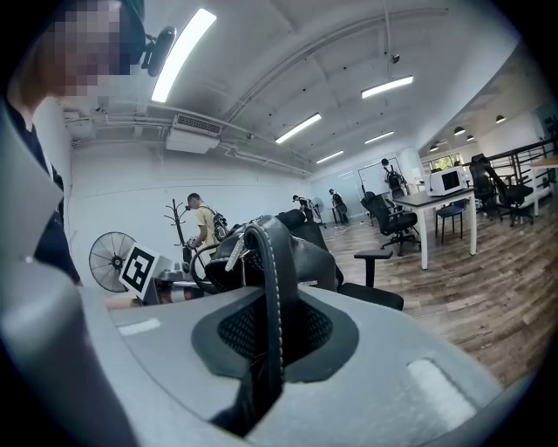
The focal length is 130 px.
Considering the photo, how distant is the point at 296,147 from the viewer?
16.584ft

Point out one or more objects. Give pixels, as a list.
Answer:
- stitched strap [275,323]

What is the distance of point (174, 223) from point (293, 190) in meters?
4.428

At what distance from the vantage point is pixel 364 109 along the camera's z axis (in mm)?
3161

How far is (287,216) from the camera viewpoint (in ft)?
3.684

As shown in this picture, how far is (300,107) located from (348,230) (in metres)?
3.905

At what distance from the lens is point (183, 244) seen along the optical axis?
177.4 centimetres

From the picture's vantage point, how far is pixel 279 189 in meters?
4.741

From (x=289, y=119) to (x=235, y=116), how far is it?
5.900ft

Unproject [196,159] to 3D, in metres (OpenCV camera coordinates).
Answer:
(-1.862, -1.352, 2.569)

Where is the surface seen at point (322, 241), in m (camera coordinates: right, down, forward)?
(0.350, 0.181, 1.013)

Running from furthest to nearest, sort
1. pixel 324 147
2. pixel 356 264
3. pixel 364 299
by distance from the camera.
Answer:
pixel 324 147 → pixel 356 264 → pixel 364 299

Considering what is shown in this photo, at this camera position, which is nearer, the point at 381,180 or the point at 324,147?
the point at 381,180

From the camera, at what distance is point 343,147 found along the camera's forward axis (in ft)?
16.702

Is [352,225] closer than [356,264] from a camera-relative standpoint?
No

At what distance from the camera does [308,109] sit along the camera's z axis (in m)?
3.058

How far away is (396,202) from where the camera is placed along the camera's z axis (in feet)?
5.760

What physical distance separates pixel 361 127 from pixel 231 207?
224.94 inches
